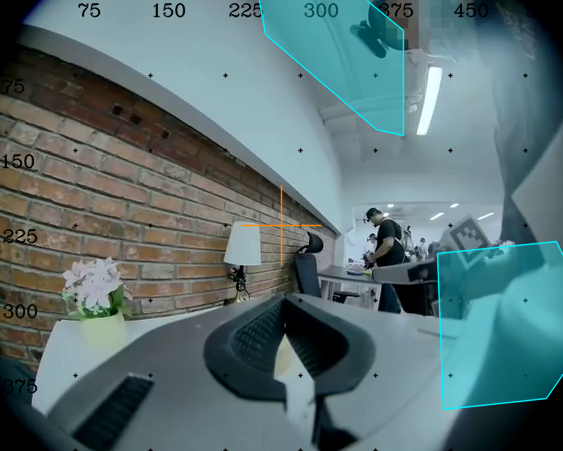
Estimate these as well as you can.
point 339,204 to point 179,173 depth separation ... 89.3 inches
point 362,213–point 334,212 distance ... 68.2 inches
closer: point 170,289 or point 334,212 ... point 170,289
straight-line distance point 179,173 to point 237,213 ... 12.9 inches
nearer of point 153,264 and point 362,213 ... point 153,264
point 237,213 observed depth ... 27.4 inches
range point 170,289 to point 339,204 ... 112.5 inches
